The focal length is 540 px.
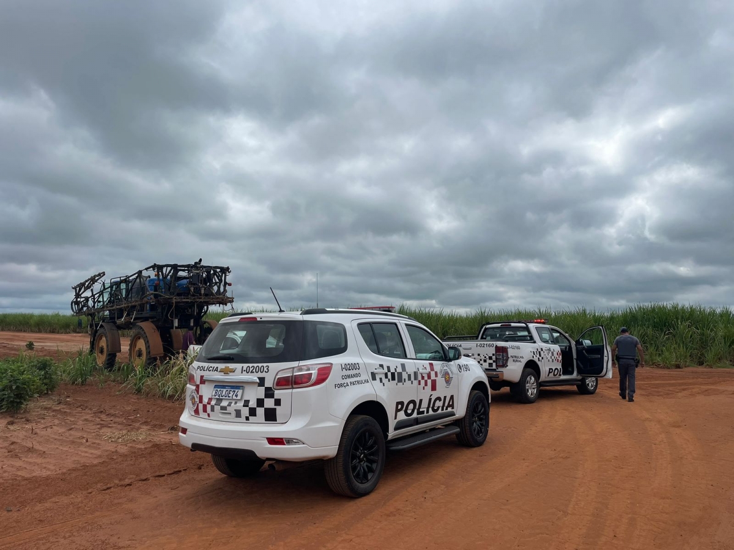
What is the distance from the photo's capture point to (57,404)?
390 inches

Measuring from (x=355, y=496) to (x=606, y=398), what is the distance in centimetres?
938

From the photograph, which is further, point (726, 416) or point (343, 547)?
point (726, 416)

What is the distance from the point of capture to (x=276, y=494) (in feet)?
18.1

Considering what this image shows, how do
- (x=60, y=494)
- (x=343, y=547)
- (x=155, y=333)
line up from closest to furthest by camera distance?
(x=343, y=547), (x=60, y=494), (x=155, y=333)

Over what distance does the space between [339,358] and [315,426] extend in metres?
0.70

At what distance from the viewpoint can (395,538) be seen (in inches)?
169

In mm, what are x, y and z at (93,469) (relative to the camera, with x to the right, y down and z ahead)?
(-3315, 2359, 6543)

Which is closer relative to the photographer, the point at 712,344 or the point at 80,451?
the point at 80,451

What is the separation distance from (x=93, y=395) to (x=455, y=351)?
26.0 feet

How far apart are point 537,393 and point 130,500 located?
28.3ft

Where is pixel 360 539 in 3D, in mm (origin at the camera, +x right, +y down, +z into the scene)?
(-51, 2096, 4281)

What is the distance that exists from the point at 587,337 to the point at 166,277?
15407 millimetres

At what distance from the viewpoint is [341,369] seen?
5137 millimetres

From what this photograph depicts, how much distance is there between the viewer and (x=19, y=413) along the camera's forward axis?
8961 millimetres

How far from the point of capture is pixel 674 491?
5418mm

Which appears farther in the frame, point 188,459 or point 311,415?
point 188,459

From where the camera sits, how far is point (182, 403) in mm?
10375

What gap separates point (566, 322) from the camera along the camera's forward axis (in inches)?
882

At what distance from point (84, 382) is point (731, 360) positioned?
21.4 m

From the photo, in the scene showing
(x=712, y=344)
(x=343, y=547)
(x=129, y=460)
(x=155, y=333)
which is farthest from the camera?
(x=712, y=344)

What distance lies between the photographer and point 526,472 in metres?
6.09

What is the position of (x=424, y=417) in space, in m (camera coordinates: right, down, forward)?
(0.69, 1.69, 6.41)
